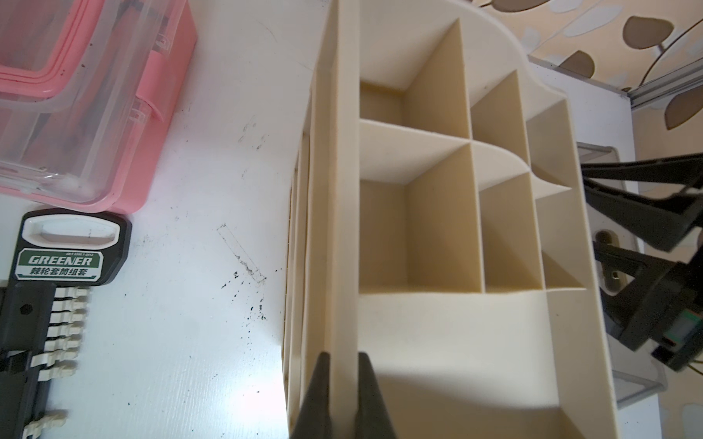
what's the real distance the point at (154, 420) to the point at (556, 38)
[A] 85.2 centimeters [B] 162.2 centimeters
A
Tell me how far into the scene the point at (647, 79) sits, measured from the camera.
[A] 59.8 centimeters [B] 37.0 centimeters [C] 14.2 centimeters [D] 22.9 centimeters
A
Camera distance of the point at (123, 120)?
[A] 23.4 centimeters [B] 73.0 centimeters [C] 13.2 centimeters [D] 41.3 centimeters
A
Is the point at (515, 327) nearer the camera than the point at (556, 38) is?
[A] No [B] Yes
B
